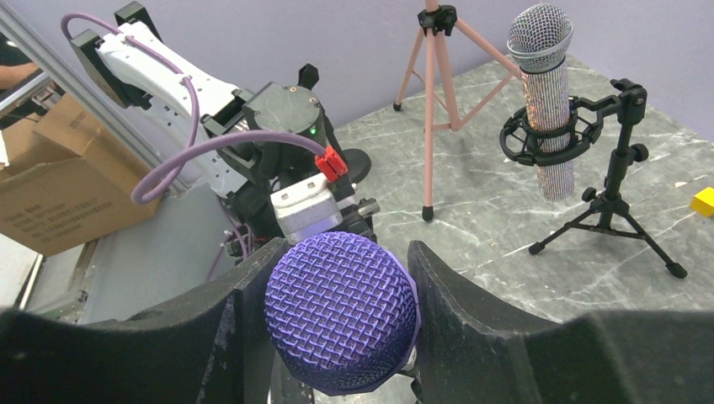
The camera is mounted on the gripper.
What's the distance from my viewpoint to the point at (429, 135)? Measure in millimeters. 601
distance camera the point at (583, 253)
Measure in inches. 20.4
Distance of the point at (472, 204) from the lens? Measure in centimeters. 63.9
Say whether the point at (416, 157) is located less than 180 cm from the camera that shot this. yes
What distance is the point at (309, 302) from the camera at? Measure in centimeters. 10.0
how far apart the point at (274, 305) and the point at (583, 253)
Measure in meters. 0.539
